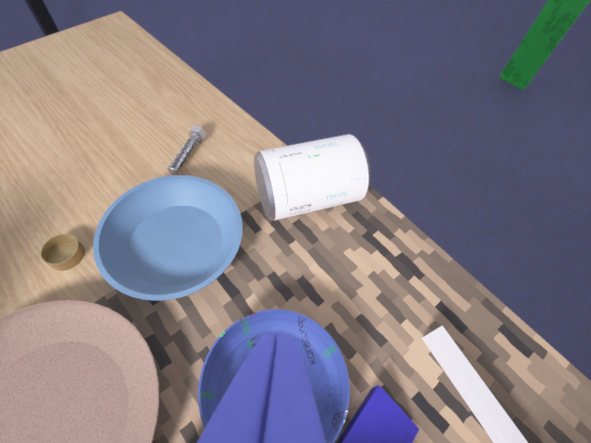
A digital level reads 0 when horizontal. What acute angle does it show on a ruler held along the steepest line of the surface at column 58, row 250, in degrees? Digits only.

1

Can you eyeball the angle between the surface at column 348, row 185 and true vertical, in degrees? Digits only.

27

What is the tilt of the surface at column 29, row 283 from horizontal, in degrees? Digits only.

0

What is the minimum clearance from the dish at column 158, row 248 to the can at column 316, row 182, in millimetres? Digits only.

28

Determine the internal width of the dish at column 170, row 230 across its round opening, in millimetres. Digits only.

131

